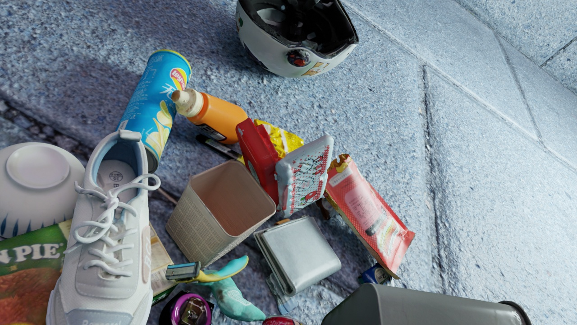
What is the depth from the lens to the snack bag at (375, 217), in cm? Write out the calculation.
Edges: (329, 168), (403, 257)
Actual span across the view ≈ 19.8 cm
Span in pixels = √((403 - 329)² + (257 - 168)²) = 116 px
Focal length ≈ 410 px
Depth = focal length × actual span / span in pixels = 410 × 19.8 / 116 = 70.0 cm
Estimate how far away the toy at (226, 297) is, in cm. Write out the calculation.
Edges: (196, 283), (265, 318)
Actual span across the view ≈ 9.3 cm
Span in pixels = √((265 - 196)² + (318 - 283)²) = 77 px
Depth = focal length × actual span / span in pixels = 410 × 9.3 / 77 = 49.5 cm
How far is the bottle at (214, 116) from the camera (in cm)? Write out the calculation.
Edges: (172, 92), (242, 121)
Actual span across the view ≈ 11.6 cm
Span in pixels = √((242 - 172)² + (121 - 92)²) = 76 px
Depth = focal length × actual span / span in pixels = 410 × 11.6 / 76 = 62.6 cm
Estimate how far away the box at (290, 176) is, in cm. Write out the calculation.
Edges: (238, 124), (328, 218)
Actual span across the view ≈ 18.4 cm
Span in pixels = √((328 - 238)² + (218 - 124)²) = 130 px
Depth = focal length × actual span / span in pixels = 410 × 18.4 / 130 = 58.0 cm
